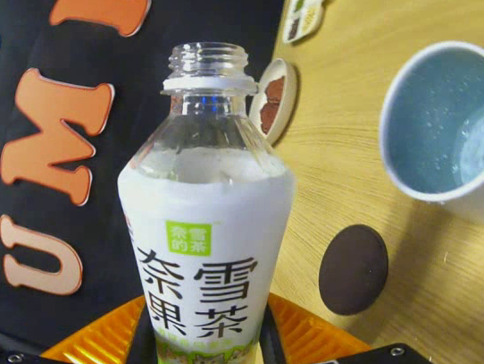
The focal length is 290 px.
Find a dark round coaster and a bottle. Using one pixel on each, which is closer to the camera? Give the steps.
Dark round coaster: pixel (354, 269), depth ≈ 22.0 cm
Bottle: pixel (206, 232), depth ≈ 7.9 cm
Comparison: 7.9 < 22.0
Closer: bottle
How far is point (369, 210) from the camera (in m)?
0.233
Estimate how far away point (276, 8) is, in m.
0.684
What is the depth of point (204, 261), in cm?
8.3
